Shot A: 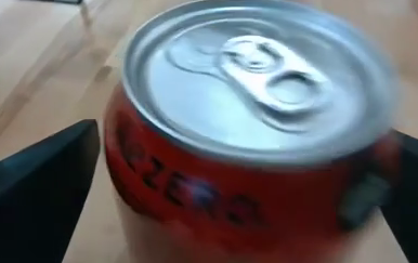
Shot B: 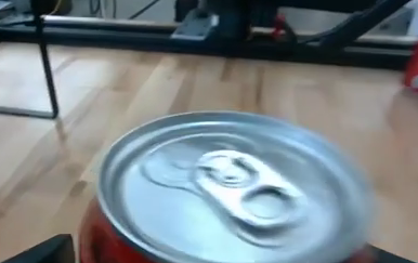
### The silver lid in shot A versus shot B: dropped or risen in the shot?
risen

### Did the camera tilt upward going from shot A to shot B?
yes

